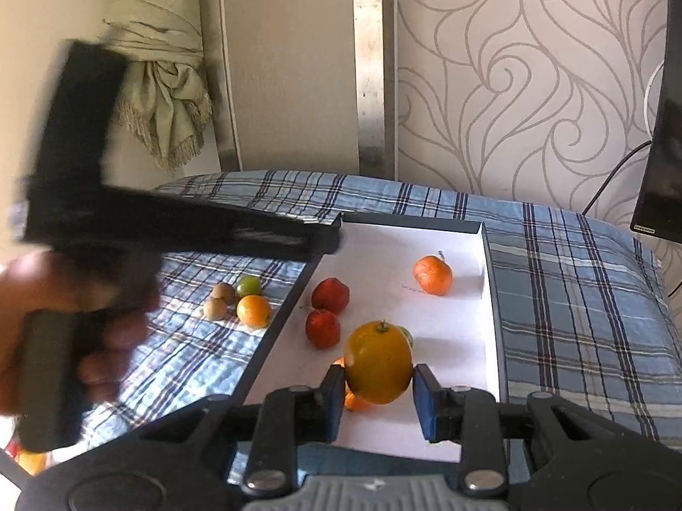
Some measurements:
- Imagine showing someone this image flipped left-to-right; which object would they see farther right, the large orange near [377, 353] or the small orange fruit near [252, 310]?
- the small orange fruit
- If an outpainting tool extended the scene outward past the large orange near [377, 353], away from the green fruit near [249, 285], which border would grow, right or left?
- right
